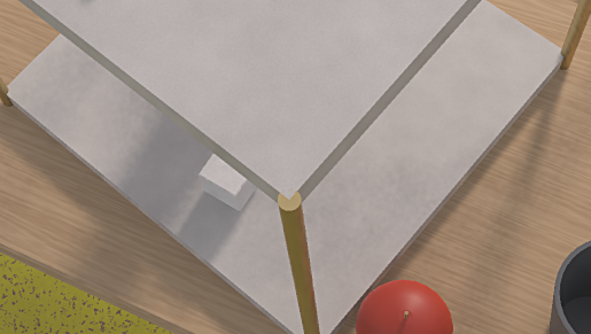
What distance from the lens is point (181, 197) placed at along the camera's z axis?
743 mm

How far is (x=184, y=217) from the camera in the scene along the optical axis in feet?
2.417

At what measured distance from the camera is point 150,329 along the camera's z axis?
1.490 meters

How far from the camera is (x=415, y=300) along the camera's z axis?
667 mm

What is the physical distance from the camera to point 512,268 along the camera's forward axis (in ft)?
2.392

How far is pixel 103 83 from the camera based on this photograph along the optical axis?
0.781 m

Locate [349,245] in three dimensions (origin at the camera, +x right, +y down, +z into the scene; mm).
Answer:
(37, 54, 723)

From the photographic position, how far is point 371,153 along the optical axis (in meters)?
0.748

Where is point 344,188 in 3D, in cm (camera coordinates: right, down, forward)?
(3.5, 1.5, 73.9)

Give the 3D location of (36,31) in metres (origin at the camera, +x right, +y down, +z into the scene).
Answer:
(-0.206, -0.108, 0.823)

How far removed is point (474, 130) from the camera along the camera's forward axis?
750 millimetres

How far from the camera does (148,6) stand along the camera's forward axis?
472mm
